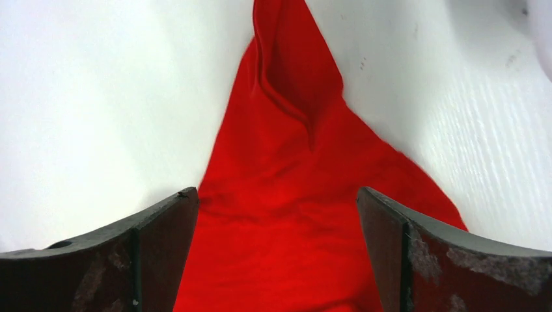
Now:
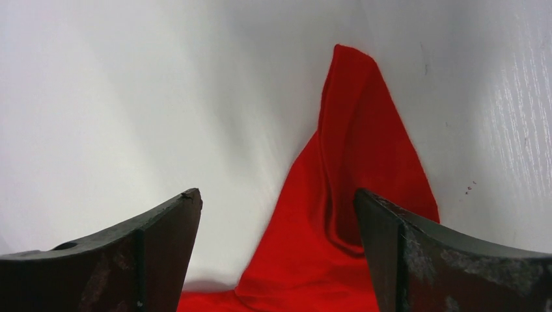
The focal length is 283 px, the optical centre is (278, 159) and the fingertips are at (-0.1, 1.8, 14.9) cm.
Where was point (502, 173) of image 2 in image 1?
[382, 50]
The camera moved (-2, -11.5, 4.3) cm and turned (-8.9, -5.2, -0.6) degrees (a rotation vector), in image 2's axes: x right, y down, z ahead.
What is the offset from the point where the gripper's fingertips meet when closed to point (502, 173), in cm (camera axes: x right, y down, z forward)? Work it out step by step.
Same point in image 1: (382, 50)
Lens distortion: small
Without the rotation = (382, 50) rotated by (8.9, 5.2, 0.6) degrees = (424, -9)
Parallax in y = -9 - 173 = -182 px
Pixels from centre = -9 - 159 = -168 px
Depth = (focal length * move down - pixels from centre * move ahead) / parallax = (283 * (-11.5) - (-168) * 4.3) / (-182) = (-3254.5 - (-722.4)) / (-182) = -2532.1 / (-182) = 13.9 cm
Right of the camera ≈ 11.2 cm
Down from the camera ≈ 0.7 cm
From the fingertips = (right, down, depth) - fingertips = (11.2, 0.7, 13.9) - (-0.1, 1.8, 14.9) = (11.3, -1.1, -1.0) cm
Would closing now pinch that exact spot? no
